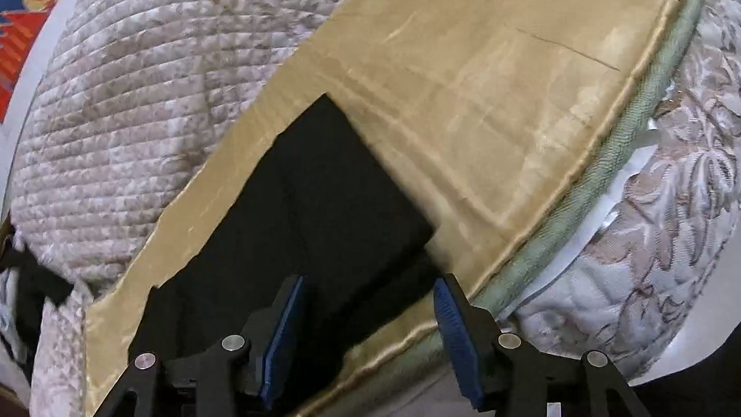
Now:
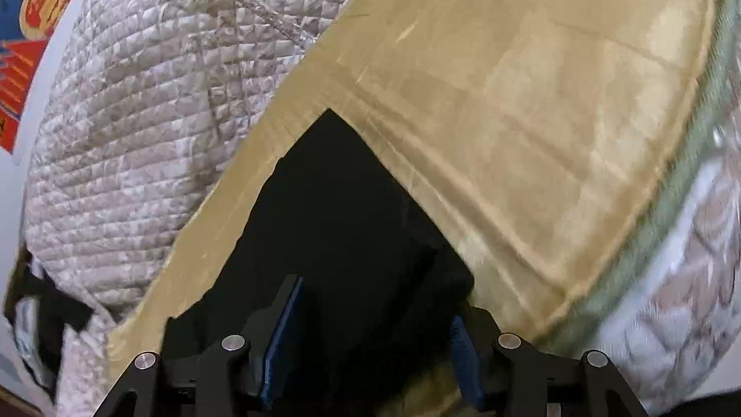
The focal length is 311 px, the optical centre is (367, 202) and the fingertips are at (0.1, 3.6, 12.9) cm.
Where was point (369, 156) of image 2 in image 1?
[356, 133]
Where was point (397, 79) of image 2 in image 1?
[383, 73]
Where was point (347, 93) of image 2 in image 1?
[337, 83]
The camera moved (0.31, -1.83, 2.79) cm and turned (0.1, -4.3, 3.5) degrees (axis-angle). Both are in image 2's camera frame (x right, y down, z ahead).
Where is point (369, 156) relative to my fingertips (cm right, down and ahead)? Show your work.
Same point in image 1: (356, 133)
Lens distortion: small
With the camera's turn undone = (356, 133) rotated by (-0.1, 4.3, -3.5) degrees = (375, 134)
Shift in y = 134 - 156 = -22 px
Pixels from centre = 134 - 202 = -68 px
Depth = (focal length * move down - pixels from centre * move ahead) / shift = (311 * (-1.83) - (-68) * 2.79) / (-22) = (-569.13 - (-189.72)) / (-22) = -379.41 / (-22) = 17.2 cm
Right of the camera = (x - centre x) * depth / focal length = (369 - 367) * 17.2 / 311 = 0.1 cm
Down from the camera = (y - centre y) * depth / focal length = (156 - 202) * 17.2 / 311 = -2.5 cm
From the fingertips = (right, down, depth) - fingertips = (0.1, -2.5, 17.2) - (0.1, 3.6, 12.9) = (0.0, -6.1, 4.3) cm
Between the fingers? no
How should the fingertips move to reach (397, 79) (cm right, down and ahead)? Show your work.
Same point in image 1: (383, 73)
Lens distortion: small
With the camera's turn undone = (383, 73) rotated by (-0.1, 4.3, -3.5) degrees = (399, 71)
Shift in y = 71 - 79 = -8 px, too small to triangulate
Depth by eye: about 20.1 cm
Right of the camera: about 2.1 cm
Down from the camera: about -8.4 cm
From the fingertips = (right, down, depth) - fingertips = (2.1, -8.4, 20.1) - (0.1, 3.6, 12.9) = (2.0, -12.0, 7.2) cm
Between the fingers? no
